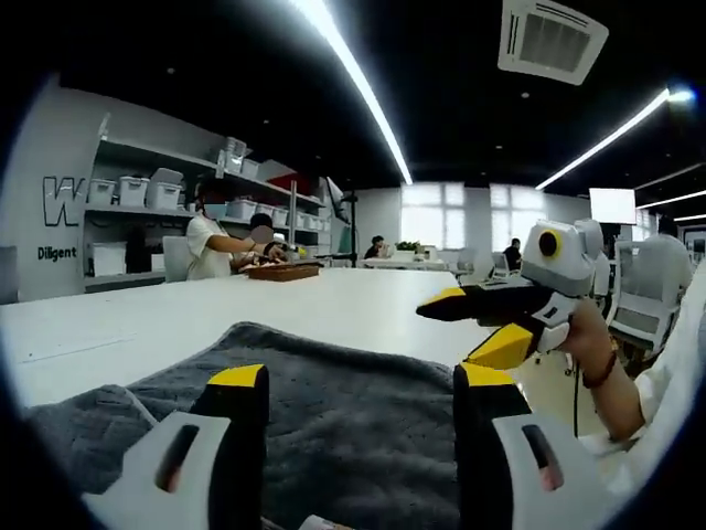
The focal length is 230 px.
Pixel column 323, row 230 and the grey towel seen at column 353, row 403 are 4.5 m apart.
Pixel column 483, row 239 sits 5.0 m from the camera.
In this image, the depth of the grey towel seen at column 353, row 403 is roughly 0.2 m.
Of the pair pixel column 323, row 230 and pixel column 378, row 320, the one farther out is pixel column 323, row 230.
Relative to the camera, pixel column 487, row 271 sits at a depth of 5.0 m.
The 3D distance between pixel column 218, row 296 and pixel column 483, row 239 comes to 5.6 m.
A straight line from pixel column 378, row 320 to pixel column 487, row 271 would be 5.4 m long.
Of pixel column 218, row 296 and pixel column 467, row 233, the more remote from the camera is pixel column 467, row 233.
